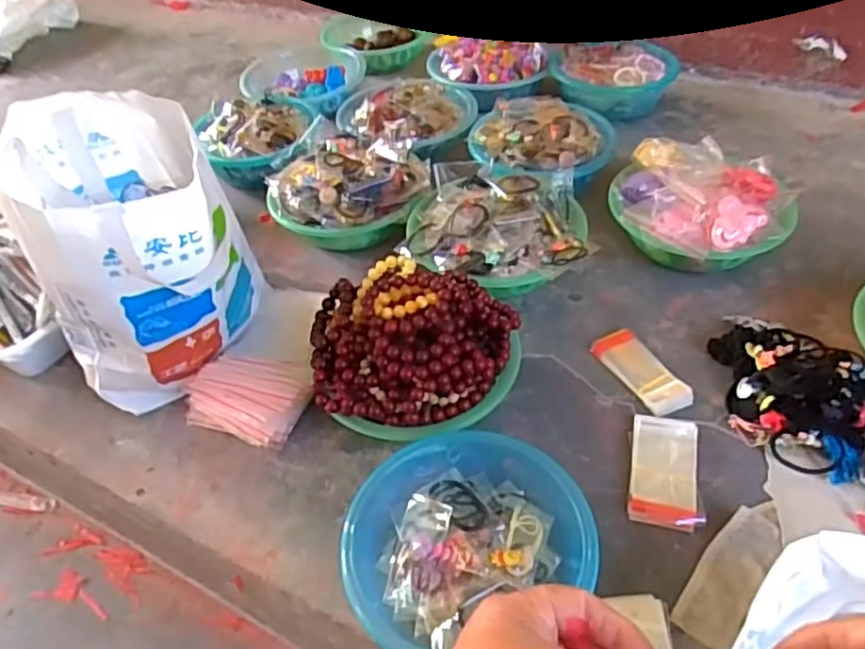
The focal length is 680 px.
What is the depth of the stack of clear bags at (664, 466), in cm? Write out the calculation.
Edge pixels: (663, 418), (663, 527)
Real size ≈ 11.5 cm
Size in the image = 527 − 418 = 109 px
Distance = focal length × real size / size in the image = 680 × 11.5 / 109 = 71.7 cm
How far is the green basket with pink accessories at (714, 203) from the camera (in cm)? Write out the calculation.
Edge pixels: (608, 203), (797, 203)
Real size ≈ 26.5 cm
Size in the image = 797 − 608 = 189 px
Distance = focal length × real size / size in the image = 680 × 26.5 / 189 = 95.3 cm
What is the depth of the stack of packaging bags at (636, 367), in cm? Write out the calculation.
Edge pixels: (606, 334), (681, 410)
Real size ≈ 12.6 cm
Size in the image = √((681 − 606)² + (410 − 334)²) = 107 px
Distance = focal length × real size / size in the image = 680 × 12.6 / 107 = 80.1 cm
